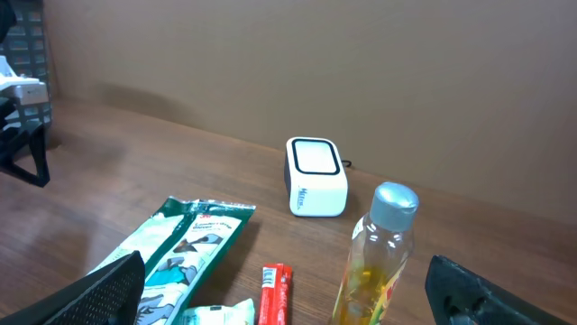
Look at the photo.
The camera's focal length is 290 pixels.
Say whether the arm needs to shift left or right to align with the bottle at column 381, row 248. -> Right.
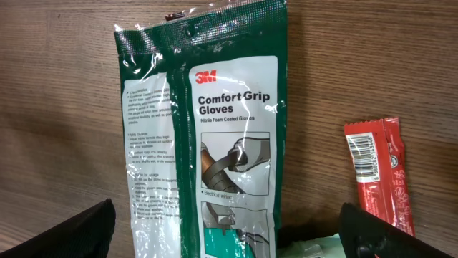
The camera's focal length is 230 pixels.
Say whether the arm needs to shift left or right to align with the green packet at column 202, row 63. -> Left.
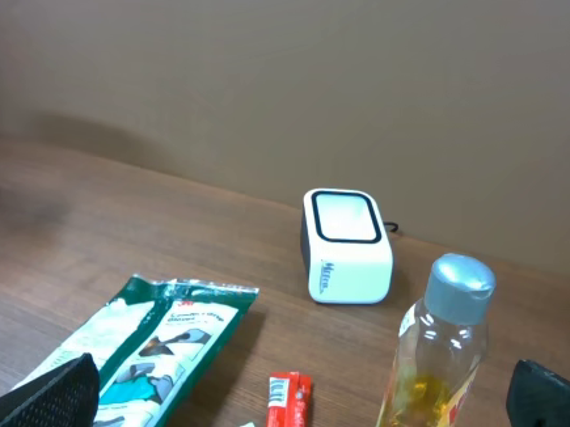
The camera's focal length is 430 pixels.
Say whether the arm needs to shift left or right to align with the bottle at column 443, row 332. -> Right.
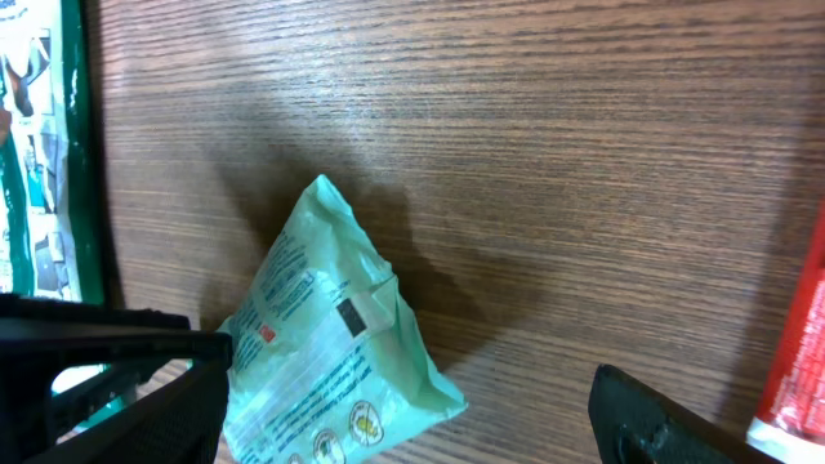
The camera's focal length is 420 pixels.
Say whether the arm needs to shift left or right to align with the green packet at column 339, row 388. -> Left.
